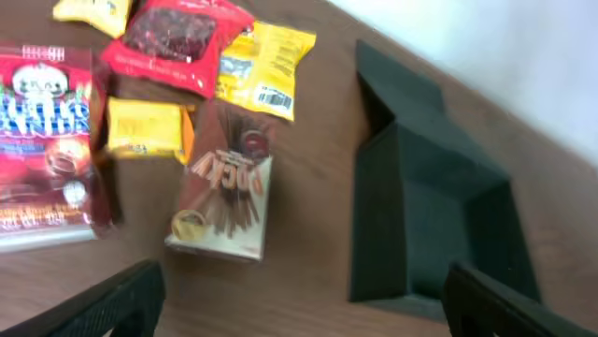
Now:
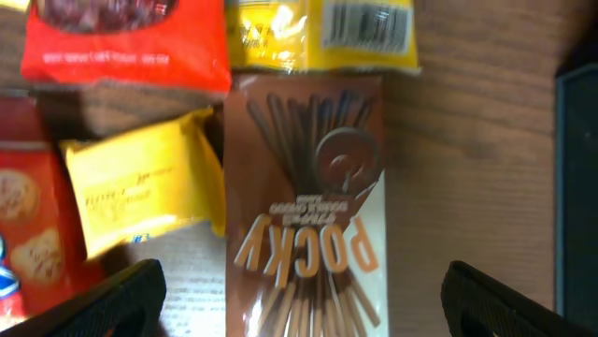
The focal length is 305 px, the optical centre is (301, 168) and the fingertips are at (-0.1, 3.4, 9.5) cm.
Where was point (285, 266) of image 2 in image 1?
[217, 178]
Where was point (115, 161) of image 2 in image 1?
[140, 110]
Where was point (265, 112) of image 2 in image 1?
[223, 113]
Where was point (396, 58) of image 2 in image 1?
[284, 114]
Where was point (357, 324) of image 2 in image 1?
[247, 218]
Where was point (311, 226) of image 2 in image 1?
[233, 165]
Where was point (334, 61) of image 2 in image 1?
[258, 107]
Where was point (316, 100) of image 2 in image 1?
[247, 117]
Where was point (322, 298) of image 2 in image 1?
[232, 200]
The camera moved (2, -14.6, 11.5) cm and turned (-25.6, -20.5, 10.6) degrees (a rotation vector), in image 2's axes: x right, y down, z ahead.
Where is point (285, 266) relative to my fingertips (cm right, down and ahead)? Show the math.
Match in image 1: (217, 178)
Lens distortion: small
Without the rotation = (217, 178) rotated by (25.6, 20.5, -10.6) degrees = (317, 42)
Shift in y = 42 − 266 = -224 px
Pixels from centre = 42 − 168 = -126 px
Depth = (focal length × move down − pixels from centre × move ahead) / shift = (305 × (-14.6) − (-126) × 11.5) / (-224) = (-4453 − (-1449)) / (-224) = -3004 / (-224) = 13.4 cm
Right of the camera = (x − centre x) × depth / focal length = (285 − 301) × 13.4 / 305 = -0.7 cm
Down from the camera = (y − centre y) × depth / focal length = (266 − 168) × 13.4 / 305 = 4.3 cm
Offset = (right, down, depth) − fingertips = (-0.7, 4.3, 13.4) − (-0.1, 3.4, 9.5) = (-0.6, 0.9, 3.9) cm
If I closed now, would that point be between the fingertips? no
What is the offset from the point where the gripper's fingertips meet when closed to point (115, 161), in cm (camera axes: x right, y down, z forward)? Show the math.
Match in image 1: (140, 110)
Lens distortion: small
Without the rotation = (140, 110) rotated by (25.6, 20.5, -10.6) degrees = (226, -12)
Shift in y = -12 − 161 = -173 px
Pixels from centre = -12 − 168 = -180 px
Depth = (focal length × move down − pixels from centre × move ahead) / shift = (305 × (-14.6) − (-180) × 11.5) / (-173) = (-4453 − (-2070)) / (-173) = -2383 / (-173) = 13.8 cm
Right of the camera = (x − centre x) × depth / focal length = (115 − 301) × 13.8 / 305 = -8.4 cm
Down from the camera = (y − centre y) × depth / focal length = (161 − 168) × 13.8 / 305 = -0.3 cm
Offset = (right, down, depth) − fingertips = (-8.4, -0.3, 13.8) − (-0.1, 3.4, 9.5) = (-8.3, -3.7, 4.3) cm
If I closed now, would that point be between the fingertips? no
